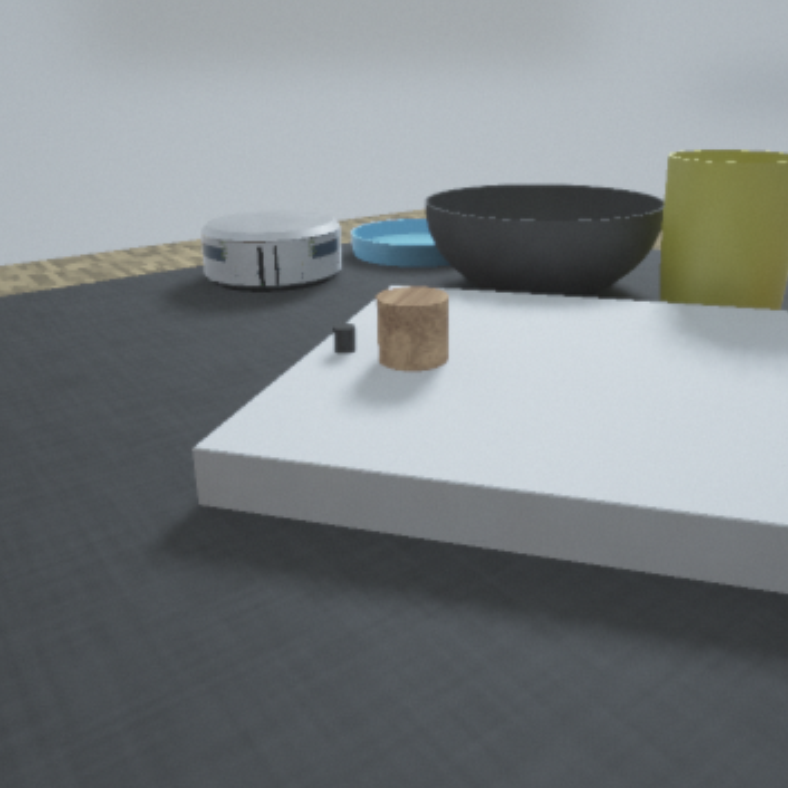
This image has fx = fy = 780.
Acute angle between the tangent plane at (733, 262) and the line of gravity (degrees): 2 deg
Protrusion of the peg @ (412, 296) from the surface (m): 0.025 m
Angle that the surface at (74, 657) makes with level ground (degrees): 0 deg
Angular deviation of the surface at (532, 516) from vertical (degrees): 0 deg
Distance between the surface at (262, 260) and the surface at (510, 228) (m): 0.147 m
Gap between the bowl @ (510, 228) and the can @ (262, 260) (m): 0.057 m
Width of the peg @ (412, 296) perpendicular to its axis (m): 0.027 m
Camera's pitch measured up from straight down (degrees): 67 deg
